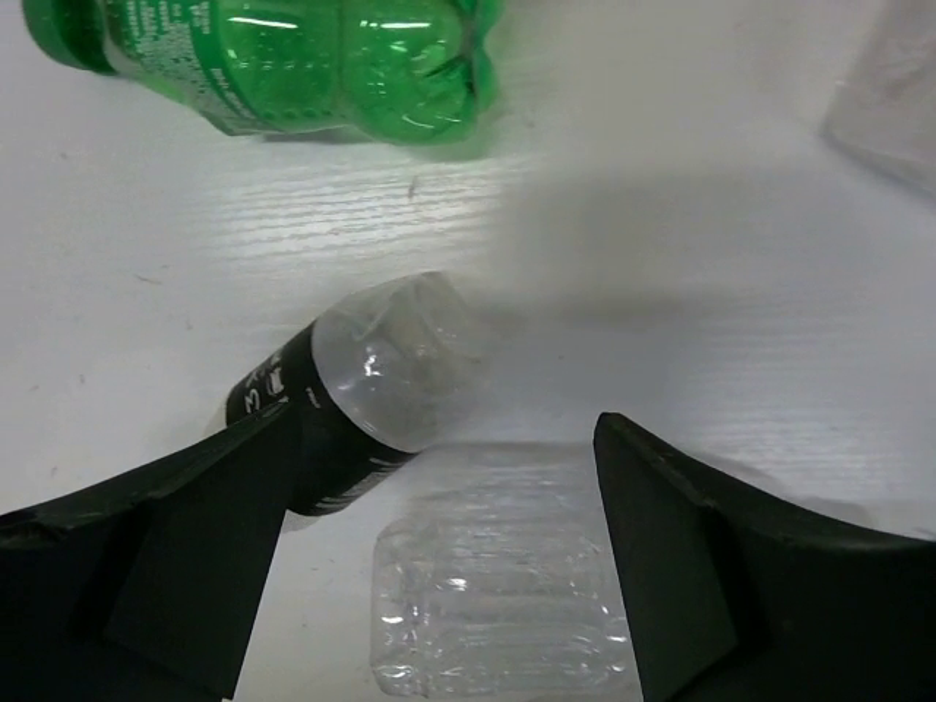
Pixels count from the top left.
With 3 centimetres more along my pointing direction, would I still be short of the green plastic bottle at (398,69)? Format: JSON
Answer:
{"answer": true}
